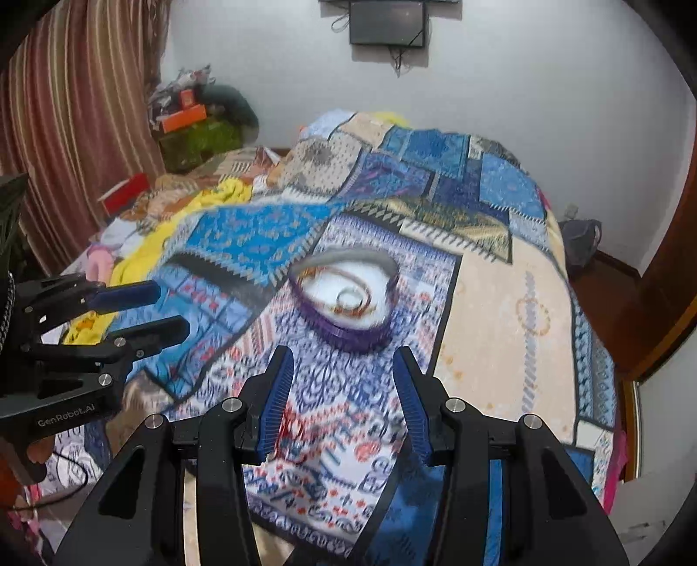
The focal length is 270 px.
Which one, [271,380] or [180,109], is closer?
[271,380]

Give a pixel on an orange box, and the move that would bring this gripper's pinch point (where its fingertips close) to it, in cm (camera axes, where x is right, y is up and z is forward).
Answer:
[183, 119], offset (-92.0, 102.7, 101.9)

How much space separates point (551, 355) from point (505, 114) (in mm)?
1406

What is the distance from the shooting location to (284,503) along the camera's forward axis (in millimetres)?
120

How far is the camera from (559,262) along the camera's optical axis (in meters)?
0.483

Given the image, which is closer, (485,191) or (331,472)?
(331,472)

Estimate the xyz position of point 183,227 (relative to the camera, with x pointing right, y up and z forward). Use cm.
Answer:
(-27.6, 10.7, 40.9)

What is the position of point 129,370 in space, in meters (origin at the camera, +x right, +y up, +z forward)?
(-0.102, -0.040, 0.096)

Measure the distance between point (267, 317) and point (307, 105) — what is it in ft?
5.270

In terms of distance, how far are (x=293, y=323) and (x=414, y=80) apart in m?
1.462

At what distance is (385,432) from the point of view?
6.19 inches

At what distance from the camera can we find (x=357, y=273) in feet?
0.827

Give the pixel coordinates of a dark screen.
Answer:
[387,21]

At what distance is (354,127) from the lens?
2.343 feet

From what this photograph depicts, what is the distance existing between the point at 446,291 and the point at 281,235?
0.724 ft

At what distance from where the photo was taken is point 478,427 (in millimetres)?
63

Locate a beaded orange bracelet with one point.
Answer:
(348,311)

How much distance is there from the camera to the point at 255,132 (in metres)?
1.608

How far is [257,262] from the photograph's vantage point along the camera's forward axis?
0.301 metres

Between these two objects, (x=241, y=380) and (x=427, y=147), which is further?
(x=427, y=147)
